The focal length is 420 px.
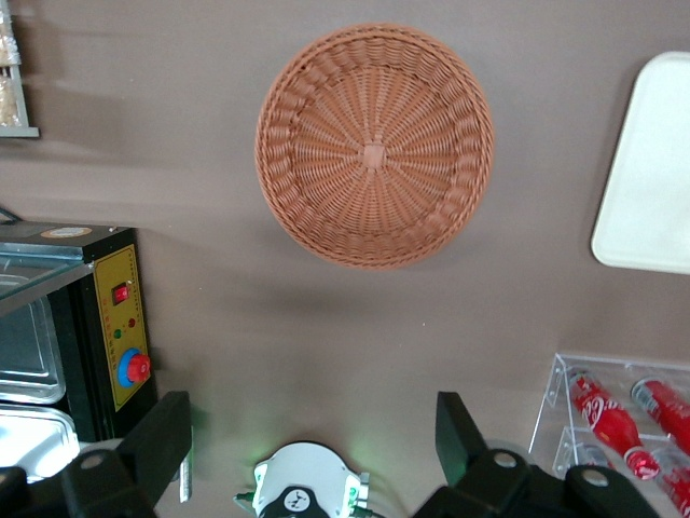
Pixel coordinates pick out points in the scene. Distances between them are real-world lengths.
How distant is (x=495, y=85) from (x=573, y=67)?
0.094 metres

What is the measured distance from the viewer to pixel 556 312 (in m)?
0.610

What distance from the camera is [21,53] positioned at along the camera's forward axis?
56.8 centimetres

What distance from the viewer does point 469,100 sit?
0.491 meters

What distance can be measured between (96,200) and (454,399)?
649 millimetres

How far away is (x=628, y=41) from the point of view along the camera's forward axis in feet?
1.637

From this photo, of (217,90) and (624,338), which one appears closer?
(217,90)

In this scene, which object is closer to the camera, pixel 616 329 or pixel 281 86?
pixel 281 86

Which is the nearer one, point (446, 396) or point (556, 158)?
point (446, 396)

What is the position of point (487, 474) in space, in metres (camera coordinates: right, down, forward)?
(0.033, 0.050, 0.099)

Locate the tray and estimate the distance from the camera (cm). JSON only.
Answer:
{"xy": [651, 174], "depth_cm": 53.9}

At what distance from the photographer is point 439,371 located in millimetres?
656

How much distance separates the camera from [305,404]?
0.697m

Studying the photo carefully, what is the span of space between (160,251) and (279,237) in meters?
0.190

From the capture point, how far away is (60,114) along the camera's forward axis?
0.587 metres

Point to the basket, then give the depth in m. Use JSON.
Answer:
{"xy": [373, 146], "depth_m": 0.549}

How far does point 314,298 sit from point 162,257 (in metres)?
0.242

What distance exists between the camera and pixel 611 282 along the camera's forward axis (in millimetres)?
589

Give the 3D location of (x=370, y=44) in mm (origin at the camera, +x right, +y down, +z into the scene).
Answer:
(27, -260, 493)
